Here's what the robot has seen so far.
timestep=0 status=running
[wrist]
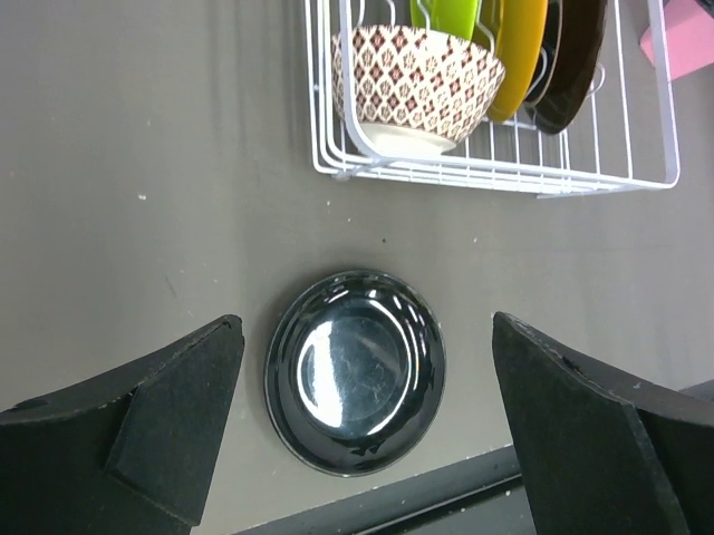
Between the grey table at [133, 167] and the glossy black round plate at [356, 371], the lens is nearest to the grey table.
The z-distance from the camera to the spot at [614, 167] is 0.510 m.
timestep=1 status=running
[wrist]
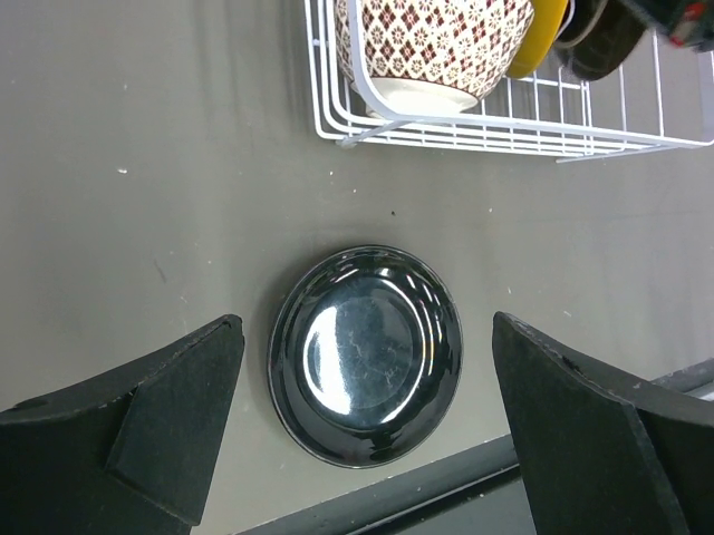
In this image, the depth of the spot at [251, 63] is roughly 0.281 m.
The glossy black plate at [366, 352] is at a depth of 0.307 m.
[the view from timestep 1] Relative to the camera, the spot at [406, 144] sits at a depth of 0.328 m.
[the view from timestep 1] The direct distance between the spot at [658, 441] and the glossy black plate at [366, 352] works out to 0.250 m.
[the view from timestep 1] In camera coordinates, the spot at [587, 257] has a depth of 0.427 m.
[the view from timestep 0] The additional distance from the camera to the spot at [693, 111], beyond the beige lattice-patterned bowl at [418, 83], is 0.369 m.
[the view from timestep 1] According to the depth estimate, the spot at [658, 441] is 0.063 m from the camera.
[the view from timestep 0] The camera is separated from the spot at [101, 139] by 0.268 m.
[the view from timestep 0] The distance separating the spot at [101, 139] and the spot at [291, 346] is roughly 0.178 m.
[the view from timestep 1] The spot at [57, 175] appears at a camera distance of 0.231 m.
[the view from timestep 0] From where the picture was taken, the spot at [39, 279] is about 0.249 m away.
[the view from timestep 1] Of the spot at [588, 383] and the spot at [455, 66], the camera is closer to the spot at [588, 383].
